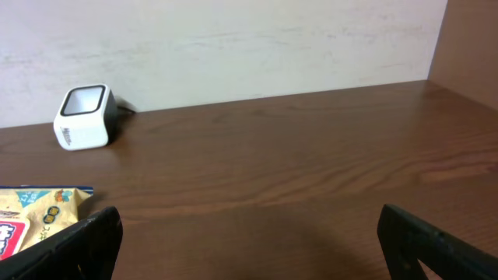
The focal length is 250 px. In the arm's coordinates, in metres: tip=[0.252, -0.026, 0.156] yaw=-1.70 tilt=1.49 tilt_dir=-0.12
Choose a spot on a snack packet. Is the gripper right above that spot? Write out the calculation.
Snack packet: pixel (39, 208)
Where the gripper would land: below the image
Gap right in the image ≈ -0.248 m
Gap up in the image ≈ 0.138 m
Image right, in the arm's axes = (cos(yaw), sin(yaw)) = (cos(-1.70), sin(-1.70)) = (-0.129, -0.992)
Image up, in the arm's axes = (-sin(yaw), cos(yaw)) = (0.992, -0.129)
Move = gap right * image right + gap up * image up = -0.248 * (-0.129, -0.992) + 0.138 * (0.992, -0.129) = (0.169, 0.228) m
Goal = tip + move = (0.252, -0.026) + (0.169, 0.228) = (0.421, 0.202) m
Length of the move = sqrt(0.169^2 + 0.228^2) = 0.284 m
Lined up (within 0.02 m)? 0.284 >= 0.02, so no
